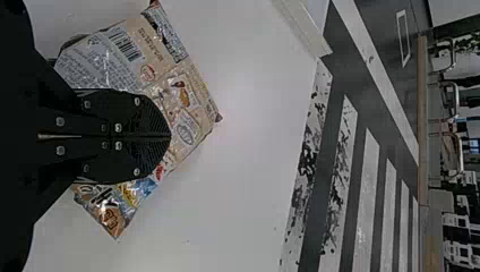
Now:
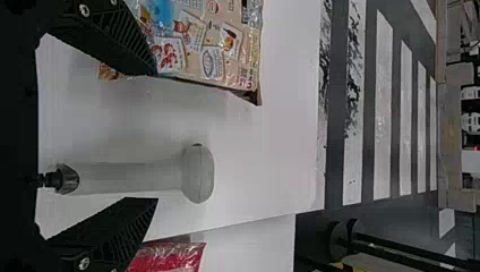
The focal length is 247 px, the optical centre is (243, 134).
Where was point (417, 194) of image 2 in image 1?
out of view
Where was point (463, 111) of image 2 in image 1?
[445, 237]
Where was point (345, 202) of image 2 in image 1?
out of view
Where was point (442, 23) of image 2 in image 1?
[423, 148]
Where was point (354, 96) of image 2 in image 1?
[336, 209]
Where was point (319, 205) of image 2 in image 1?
out of view
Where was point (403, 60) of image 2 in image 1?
[388, 178]
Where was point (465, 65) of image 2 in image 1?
[446, 192]
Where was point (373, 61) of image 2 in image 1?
[358, 176]
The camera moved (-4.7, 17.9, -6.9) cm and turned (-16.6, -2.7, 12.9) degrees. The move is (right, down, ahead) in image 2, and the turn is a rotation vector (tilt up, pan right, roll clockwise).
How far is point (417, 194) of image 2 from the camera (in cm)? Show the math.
In image 1: out of view, so can't triangulate
Depth ≈ 394.2 cm
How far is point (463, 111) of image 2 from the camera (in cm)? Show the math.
In image 1: (445, 237)
Lens distortion: small
With the camera's turn undone = (445, 237) rotated by (16.6, 2.7, -12.9) degrees = (464, 116)
Shift in y = 116 - 111 = 5 px, too small to triangulate
Depth ≈ 691.7 cm
